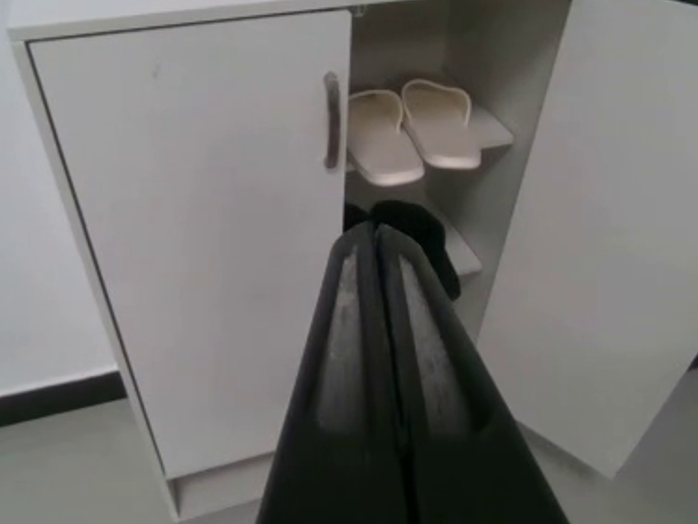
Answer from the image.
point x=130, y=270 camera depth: 58.4 centimetres
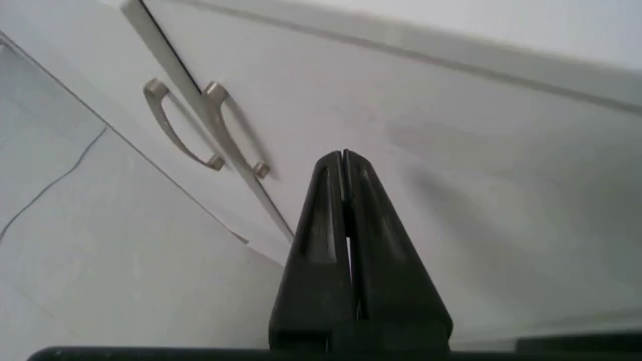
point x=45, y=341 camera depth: 94.3 centimetres
